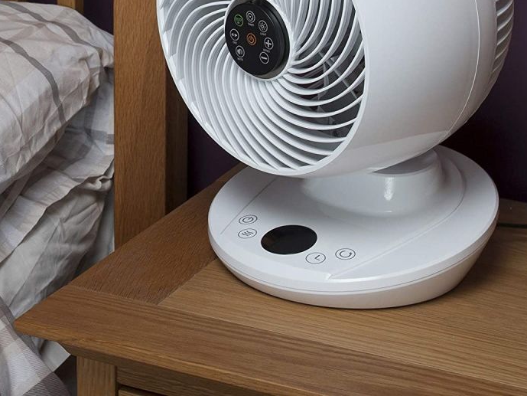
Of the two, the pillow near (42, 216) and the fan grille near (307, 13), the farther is the pillow.
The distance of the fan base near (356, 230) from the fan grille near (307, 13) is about 0.195 m.
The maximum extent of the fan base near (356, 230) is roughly 0.222 m.
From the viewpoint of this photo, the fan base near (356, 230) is 1.213 m away.
